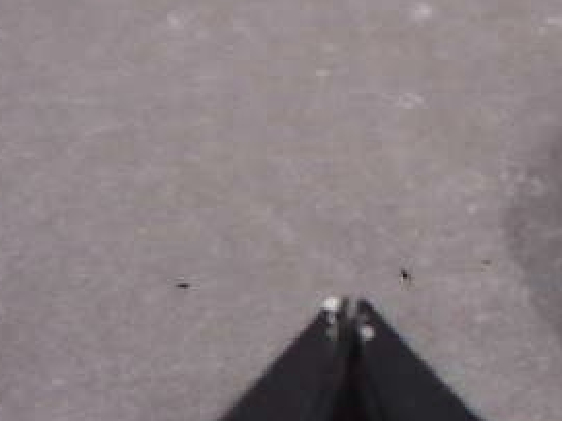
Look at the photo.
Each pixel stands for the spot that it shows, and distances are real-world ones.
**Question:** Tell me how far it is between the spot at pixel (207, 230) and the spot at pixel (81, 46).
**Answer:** Roughly 0.152 m in a straight line.

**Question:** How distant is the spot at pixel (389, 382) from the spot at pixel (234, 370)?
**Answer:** I get 0.180 m.

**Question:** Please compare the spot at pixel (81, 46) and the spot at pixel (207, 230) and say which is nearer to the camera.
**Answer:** The spot at pixel (207, 230), by the look of it.

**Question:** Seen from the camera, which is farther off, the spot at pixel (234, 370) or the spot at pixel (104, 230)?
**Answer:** The spot at pixel (104, 230) sits farther back.

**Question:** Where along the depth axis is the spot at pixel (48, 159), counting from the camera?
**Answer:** It's about 0.368 m away.

